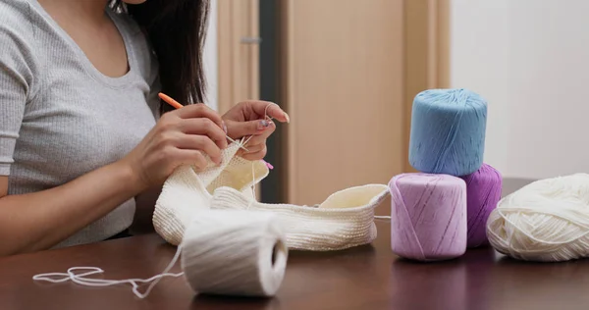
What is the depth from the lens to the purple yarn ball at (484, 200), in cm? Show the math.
Opposite edges: (481, 165), (487, 243)
Real span across the line of sight ~ 7.0 cm
Span in pixels = sqrt((487 - 481)**2 + (243 - 165)**2) = 78 px
Focal length ~ 1310 px
Distance from the camera = focal length * real span / span in pixels = 1310 * 7.0 / 78 = 117.6 cm
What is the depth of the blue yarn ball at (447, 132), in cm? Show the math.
Opposite edges: (454, 88), (454, 176)
Real span across the line of sight ~ 7.6 cm
Span in pixels = 176 - 88 = 88 px
Distance from the camera = focal length * real span / span in pixels = 1310 * 7.6 / 88 = 113.1 cm
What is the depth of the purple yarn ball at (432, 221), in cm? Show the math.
Opposite edges: (427, 173), (427, 260)
Real span across the line of sight ~ 7.3 cm
Span in pixels = 260 - 173 = 87 px
Distance from the camera = focal length * real span / span in pixels = 1310 * 7.3 / 87 = 109.9 cm
